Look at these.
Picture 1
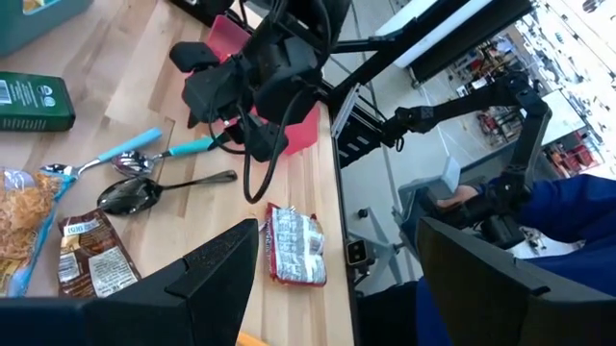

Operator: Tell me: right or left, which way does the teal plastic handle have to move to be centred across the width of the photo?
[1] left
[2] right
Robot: [2]
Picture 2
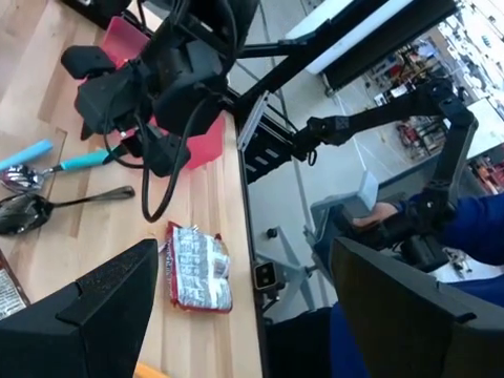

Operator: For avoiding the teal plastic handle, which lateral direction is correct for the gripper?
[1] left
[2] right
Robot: [2]
